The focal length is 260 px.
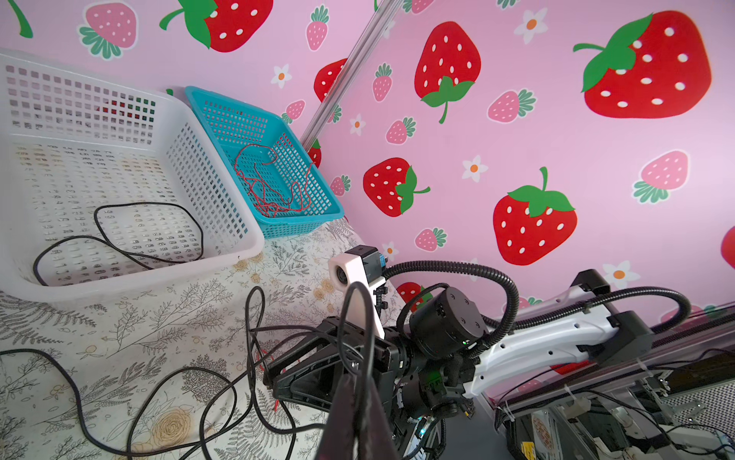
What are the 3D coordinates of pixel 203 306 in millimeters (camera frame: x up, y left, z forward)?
(-95, 242, 406)

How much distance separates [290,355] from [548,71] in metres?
0.738

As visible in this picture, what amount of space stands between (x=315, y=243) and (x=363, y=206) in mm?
275

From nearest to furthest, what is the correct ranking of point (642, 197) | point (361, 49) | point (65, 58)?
point (65, 58), point (642, 197), point (361, 49)

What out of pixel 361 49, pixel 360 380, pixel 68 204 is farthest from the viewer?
pixel 361 49

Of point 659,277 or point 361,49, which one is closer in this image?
point 659,277

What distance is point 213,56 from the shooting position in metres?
0.561

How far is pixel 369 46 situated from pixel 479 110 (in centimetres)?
37.6

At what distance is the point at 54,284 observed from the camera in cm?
30.5

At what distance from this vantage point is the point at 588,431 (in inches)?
39.55

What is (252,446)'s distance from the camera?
1.125ft

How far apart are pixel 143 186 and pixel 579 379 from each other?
1012 millimetres

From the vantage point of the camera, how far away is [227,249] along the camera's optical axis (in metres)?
0.444

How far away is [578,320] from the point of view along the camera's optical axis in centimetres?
33.1

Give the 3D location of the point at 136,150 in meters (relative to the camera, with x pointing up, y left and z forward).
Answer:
(0.159, 0.412, 0.479)

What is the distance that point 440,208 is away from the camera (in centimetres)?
74.5

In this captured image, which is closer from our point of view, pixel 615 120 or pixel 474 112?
pixel 615 120

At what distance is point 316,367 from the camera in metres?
0.223

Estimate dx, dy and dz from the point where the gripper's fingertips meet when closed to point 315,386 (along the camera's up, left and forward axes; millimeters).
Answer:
(-69, 36, 135)

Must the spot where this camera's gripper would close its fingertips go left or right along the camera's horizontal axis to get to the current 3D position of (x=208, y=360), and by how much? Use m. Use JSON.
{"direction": "left", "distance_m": 0.211}

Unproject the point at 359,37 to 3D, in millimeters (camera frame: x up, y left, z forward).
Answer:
(563, -7, 760)

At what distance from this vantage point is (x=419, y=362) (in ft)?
1.014

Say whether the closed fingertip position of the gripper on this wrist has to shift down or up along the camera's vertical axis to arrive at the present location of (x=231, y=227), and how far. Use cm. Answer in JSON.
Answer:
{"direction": "up", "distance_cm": 7.3}

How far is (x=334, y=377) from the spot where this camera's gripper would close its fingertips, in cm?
16.0

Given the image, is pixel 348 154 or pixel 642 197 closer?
pixel 642 197

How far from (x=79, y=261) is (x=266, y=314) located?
0.258m

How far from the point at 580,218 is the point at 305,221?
61.6cm
